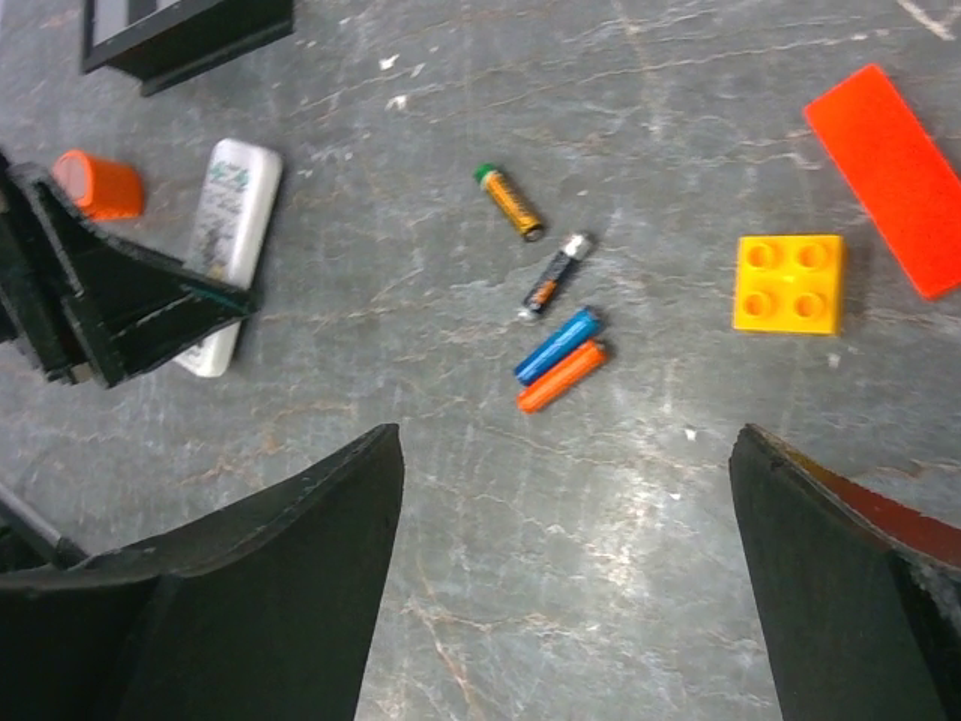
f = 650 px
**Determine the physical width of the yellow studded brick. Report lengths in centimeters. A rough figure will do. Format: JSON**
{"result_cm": 3}

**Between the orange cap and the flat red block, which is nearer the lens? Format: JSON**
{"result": "flat red block"}

